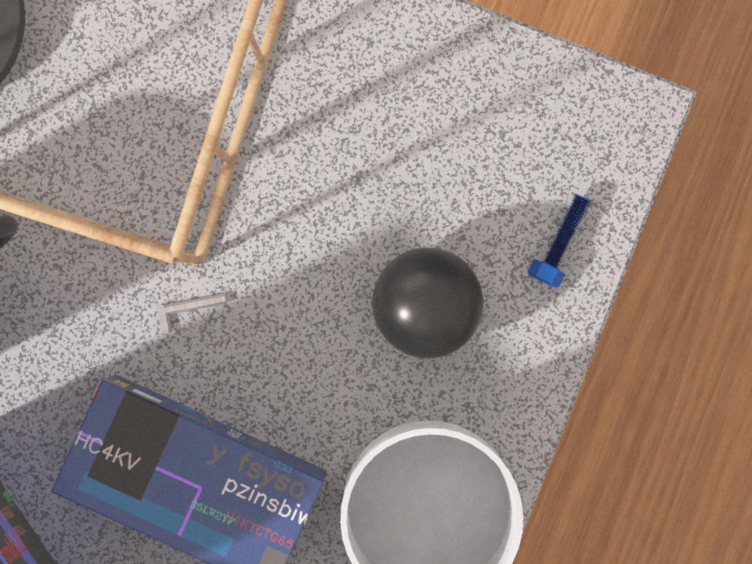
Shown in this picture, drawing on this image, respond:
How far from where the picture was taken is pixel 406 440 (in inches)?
58.37

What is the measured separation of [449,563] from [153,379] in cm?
18.0

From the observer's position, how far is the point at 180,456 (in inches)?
55.41

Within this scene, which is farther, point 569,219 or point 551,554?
point 551,554

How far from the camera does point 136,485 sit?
1407 mm

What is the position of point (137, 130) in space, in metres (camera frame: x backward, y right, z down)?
(-1.487, -0.124, -0.078)

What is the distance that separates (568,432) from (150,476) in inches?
38.35

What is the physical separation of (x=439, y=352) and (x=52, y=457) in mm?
211

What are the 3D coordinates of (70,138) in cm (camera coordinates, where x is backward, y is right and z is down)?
(-148.7, -15.8, -7.4)

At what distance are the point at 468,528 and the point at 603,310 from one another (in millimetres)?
133

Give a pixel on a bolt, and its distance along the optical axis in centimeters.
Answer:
(559,245), 147.4 centimeters

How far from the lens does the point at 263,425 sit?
4.877ft

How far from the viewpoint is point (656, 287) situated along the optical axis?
234.4 centimetres

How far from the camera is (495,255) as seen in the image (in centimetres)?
148.7

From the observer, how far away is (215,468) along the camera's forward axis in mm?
1407

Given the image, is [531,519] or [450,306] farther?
[531,519]

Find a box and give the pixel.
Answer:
(187, 478)

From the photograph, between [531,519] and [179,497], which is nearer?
[179,497]

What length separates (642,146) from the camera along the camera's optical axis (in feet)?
4.877
